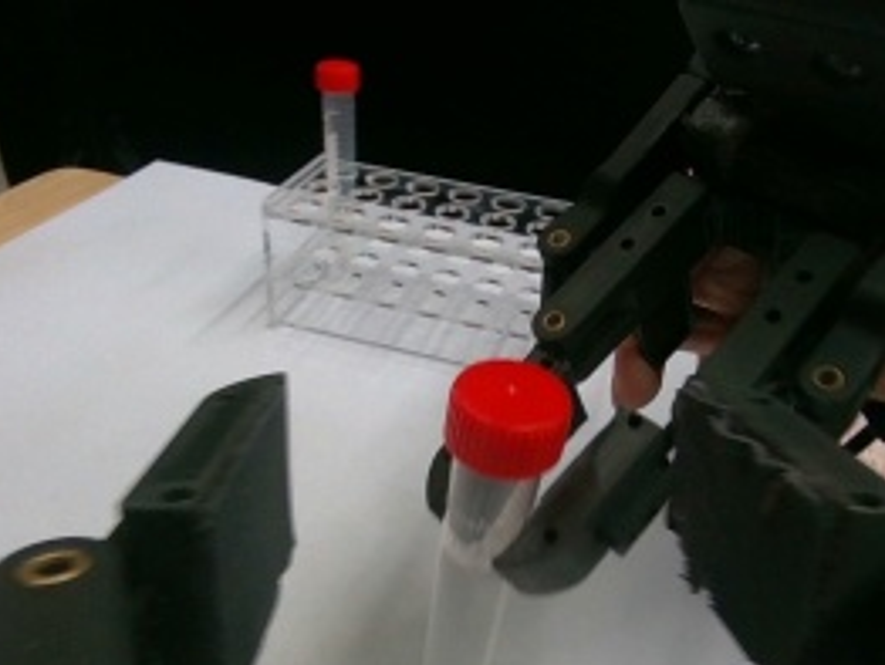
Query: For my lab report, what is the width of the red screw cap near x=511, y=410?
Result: 21 mm
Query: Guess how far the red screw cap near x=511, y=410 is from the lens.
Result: 126 mm
